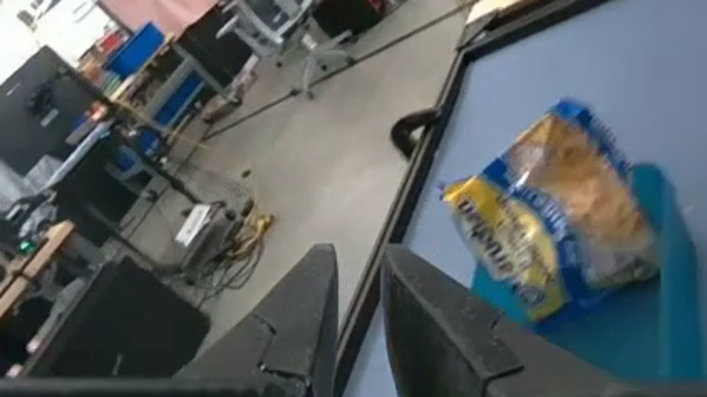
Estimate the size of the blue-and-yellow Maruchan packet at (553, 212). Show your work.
Actual span ≈ 12.1 cm
Opposite edges: (514, 142), (599, 295)
Span in the image = √((599 − 514)² + (295 − 142)²) = 175 px
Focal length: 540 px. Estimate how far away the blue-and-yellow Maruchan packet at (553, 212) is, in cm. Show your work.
Distance from the camera = focal length × actual span ÷ span in the image = 540 × 12.1 ÷ 175 = 37.3 cm
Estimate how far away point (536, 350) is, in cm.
6.4
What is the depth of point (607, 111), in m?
0.504
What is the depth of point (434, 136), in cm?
67.7
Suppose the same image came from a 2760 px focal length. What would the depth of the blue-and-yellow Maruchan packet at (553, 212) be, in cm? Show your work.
Distance from the camera = focal length × actual span ÷ span in the image = 2760 × 12.1 ÷ 175 = 190.8 cm
